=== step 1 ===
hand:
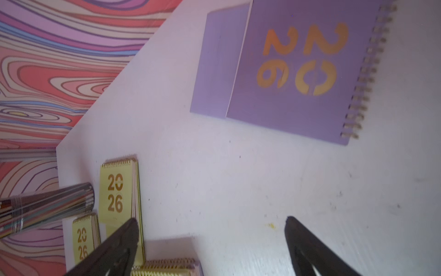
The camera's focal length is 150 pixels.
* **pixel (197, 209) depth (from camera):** 25.9 cm
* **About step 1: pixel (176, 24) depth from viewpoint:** 29.8 cm
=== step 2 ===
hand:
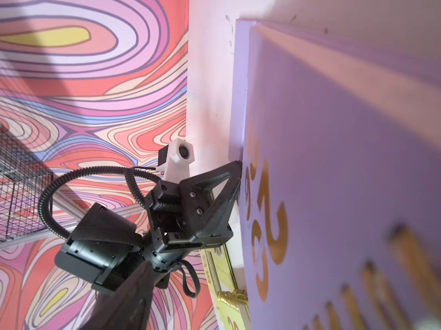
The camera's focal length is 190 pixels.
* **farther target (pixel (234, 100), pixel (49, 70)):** pixel (49, 70)
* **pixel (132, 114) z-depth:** 49.4 cm
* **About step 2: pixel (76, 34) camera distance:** 32.4 cm
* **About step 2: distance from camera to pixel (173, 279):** 82.4 cm
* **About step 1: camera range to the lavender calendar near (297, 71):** 17.7 cm
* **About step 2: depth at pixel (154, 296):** 78.6 cm
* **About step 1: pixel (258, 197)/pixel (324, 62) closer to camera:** pixel (324, 62)
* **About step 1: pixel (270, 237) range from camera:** 19.9 cm
